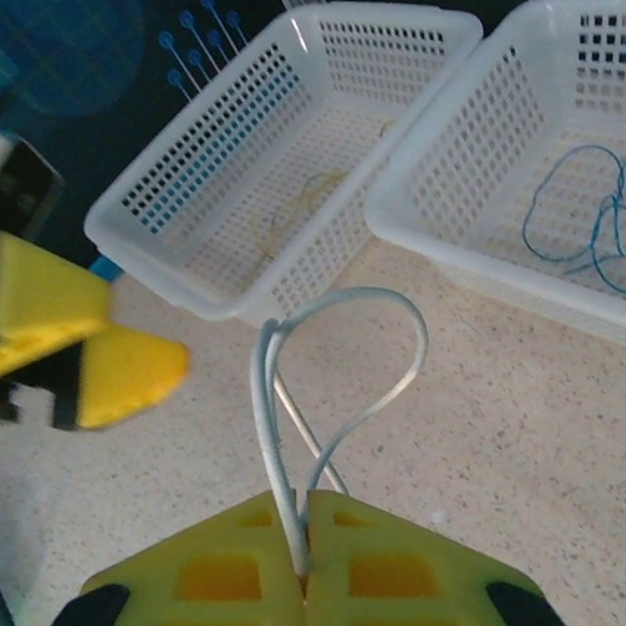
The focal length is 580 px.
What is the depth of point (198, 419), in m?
0.508
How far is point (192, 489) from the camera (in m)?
0.471
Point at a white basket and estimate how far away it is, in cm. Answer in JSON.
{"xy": [233, 217], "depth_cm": 63.8}
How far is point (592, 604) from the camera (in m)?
0.317
